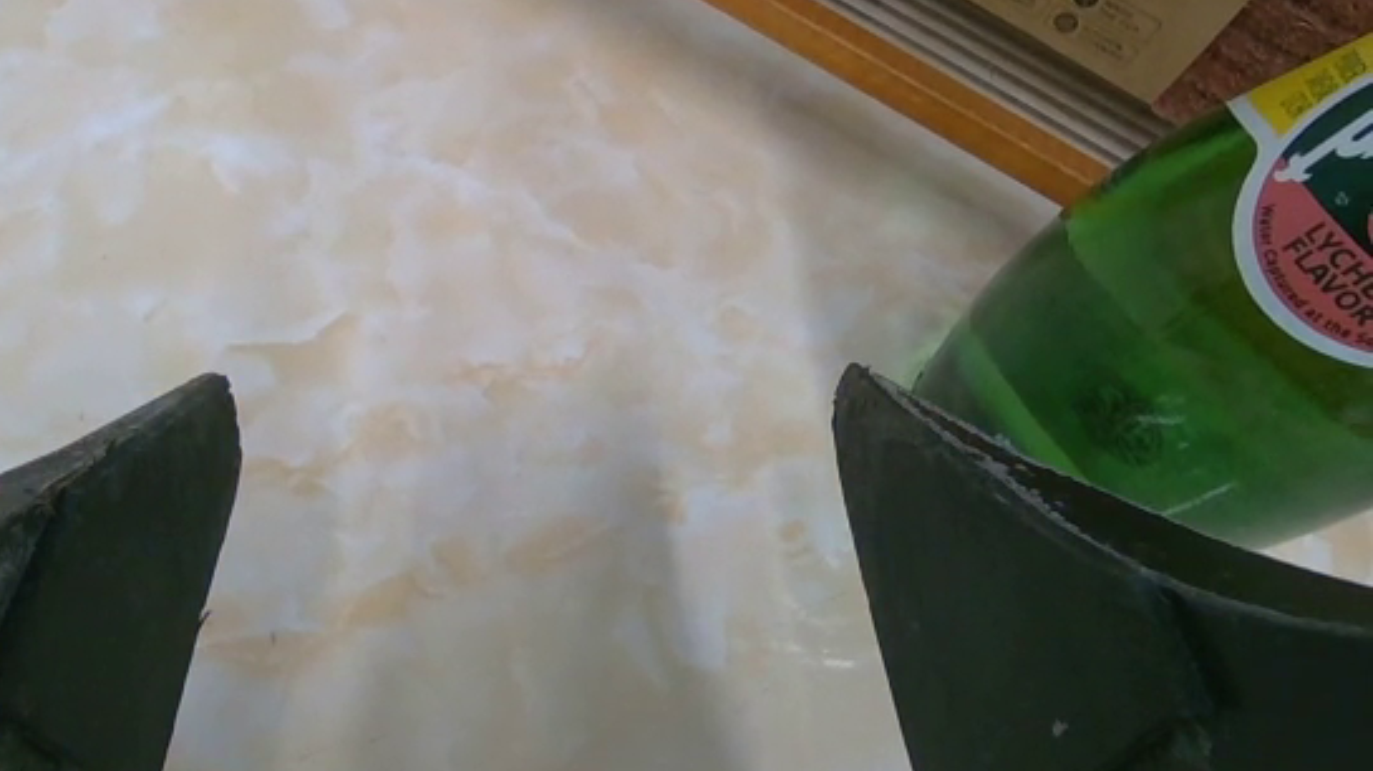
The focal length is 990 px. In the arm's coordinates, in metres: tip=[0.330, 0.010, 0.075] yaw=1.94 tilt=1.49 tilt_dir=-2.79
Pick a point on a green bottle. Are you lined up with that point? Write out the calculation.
Green bottle: pixel (1175, 348)
Going straight down, the gripper lands at: (497, 541)
Offset right in the picture ≈ 0.096 m
Offset up in the picture ≈ 0.006 m
Picture right, in the arm's axes = (cos(yaw), sin(yaw)) = (cos(1.94), sin(1.94)) = (-0.361, 0.933)
Picture up, in the arm's axes = (-sin(yaw), cos(yaw)) = (-0.933, -0.361)
Move = offset right × picture right + offset up × picture up = 0.096 × (-0.361, 0.933) + 0.006 × (-0.933, -0.361) = (-0.040, 0.087) m
Target = tip + move = (0.330, 0.010) + (-0.040, 0.087) = (0.290, 0.097) m
Distance to move = √((-0.040)² + 0.087²) = 0.096 m
Lined up (within 0.02 m)? 0.096 ≥ 0.02, so no
